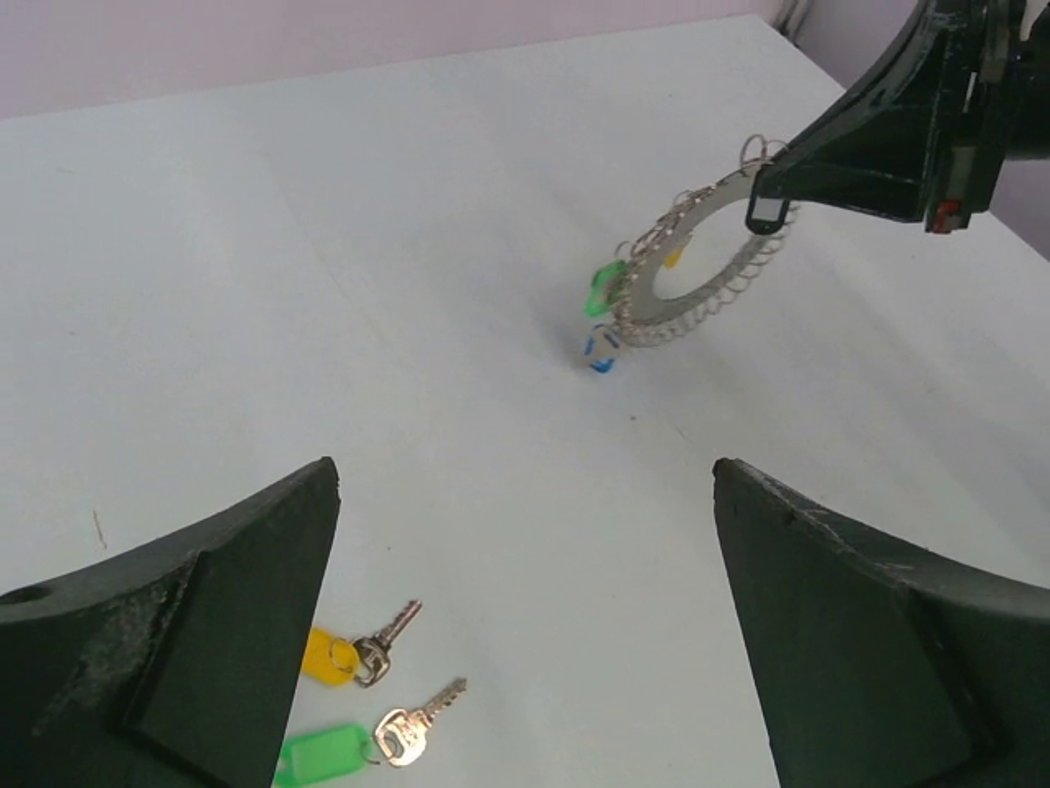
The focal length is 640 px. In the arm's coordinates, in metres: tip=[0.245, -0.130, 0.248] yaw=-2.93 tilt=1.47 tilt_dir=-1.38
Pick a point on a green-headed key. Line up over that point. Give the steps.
Green-headed key: at (353, 752)
Where the gripper would land: (455, 676)
Error right in the picture ≈ -0.049 m
Error up in the picture ≈ -0.038 m
Picture right, in the arm's axes = (cos(yaw), sin(yaw)) = (cos(-2.93), sin(-2.93)) = (-0.978, -0.210)
Picture up, in the arm's axes = (-sin(yaw), cos(yaw)) = (0.210, -0.978)
Move = error right * picture right + error up * picture up = -0.049 * (-0.978, -0.210) + (-0.038) * (0.210, -0.978) = (0.040, 0.047) m
Goal = tip + move = (0.245, -0.130) + (0.040, 0.047) = (0.285, -0.083) m
Length of the move = sqrt(0.040^2 + 0.047^2) = 0.062 m
Lined up already (within 0.02 m)? 0.062 >= 0.02, so no
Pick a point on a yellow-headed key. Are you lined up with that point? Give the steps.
Yellow-headed key: at (353, 652)
Where the gripper would land: (455, 676)
Error right in the picture ≈ -0.055 m
Error up in the picture ≈ 0.010 m
Picture right, in the arm's axes = (cos(yaw), sin(yaw)) = (cos(-2.93), sin(-2.93)) = (-0.978, -0.210)
Picture up, in the arm's axes = (-sin(yaw), cos(yaw)) = (0.210, -0.978)
Move = error right * picture right + error up * picture up = -0.055 * (-0.978, -0.210) + 0.010 * (0.210, -0.978) = (0.056, 0.002) m
Goal = tip + move = (0.245, -0.130) + (0.056, 0.002) = (0.301, -0.128) m
Length of the move = sqrt(0.056^2 + 0.002^2) = 0.056 m
Lined up (within 0.02 m)? 0.056 >= 0.02, so no
